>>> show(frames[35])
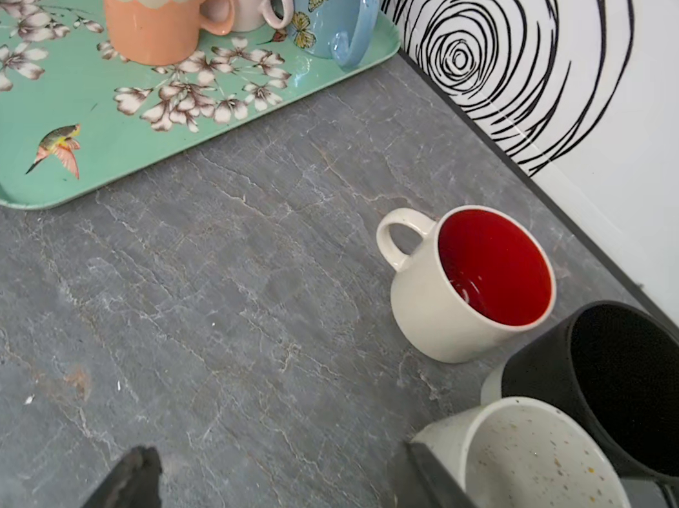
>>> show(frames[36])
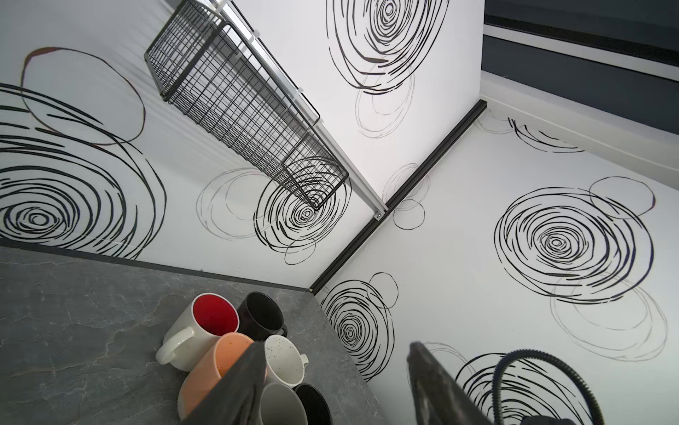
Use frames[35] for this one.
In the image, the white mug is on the right.
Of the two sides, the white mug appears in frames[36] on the left.
